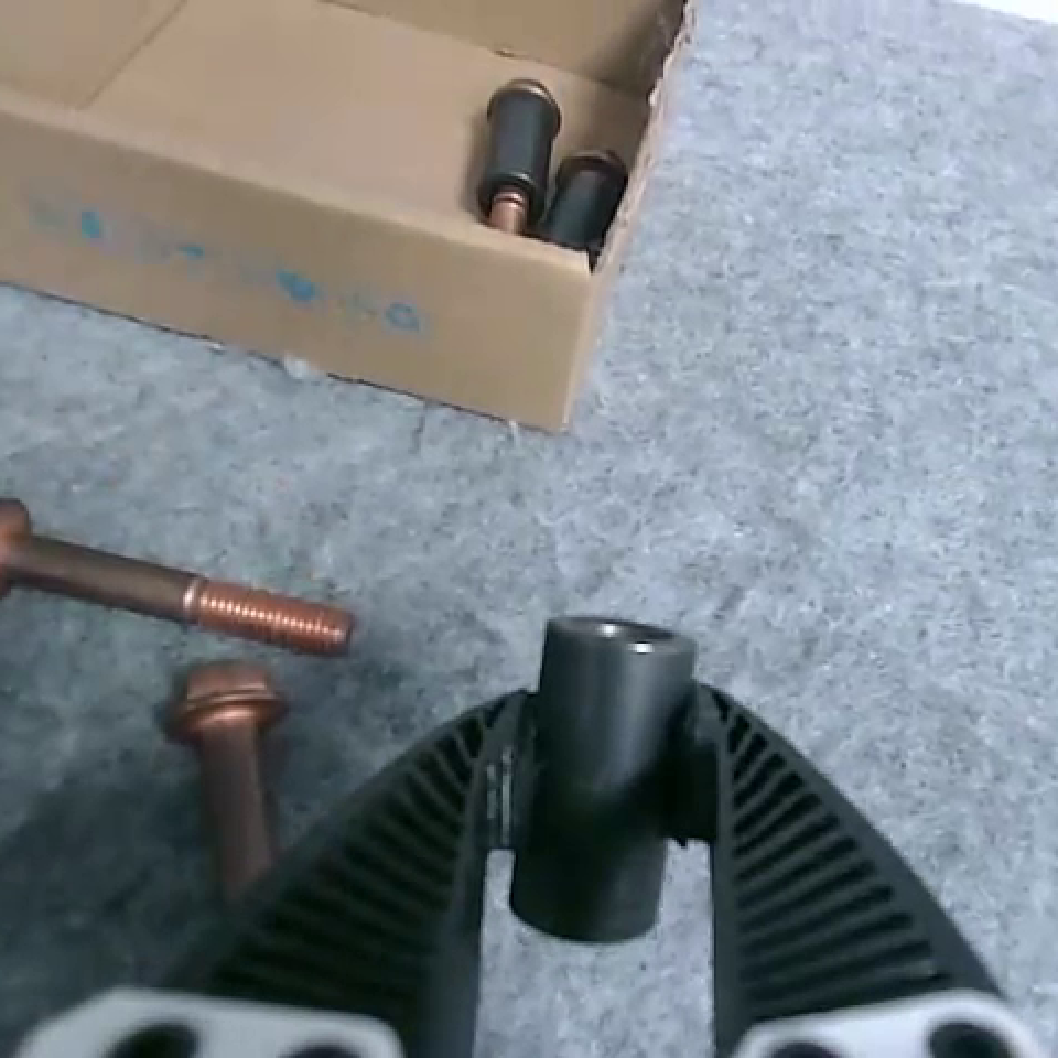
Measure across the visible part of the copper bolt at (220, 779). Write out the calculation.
Actual size ≈ 3.2 cm
Edge pixels: (216, 853), (228, 661)
Size in pixels = √((228 − 216)² + (853 − 661)²) = 192 px
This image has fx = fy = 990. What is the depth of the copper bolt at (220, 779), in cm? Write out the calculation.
Distance = focal length × actual size / size in pixels = 990 × 3.2 / 192 = 16.5 cm
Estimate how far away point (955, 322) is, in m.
0.283
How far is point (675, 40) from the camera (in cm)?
25.1
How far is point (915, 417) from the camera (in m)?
0.259
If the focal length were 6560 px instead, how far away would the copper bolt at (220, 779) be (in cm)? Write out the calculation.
Distance = focal length × actual size / size in pixels = 6560 × 3.2 / 192 = 109.3 cm
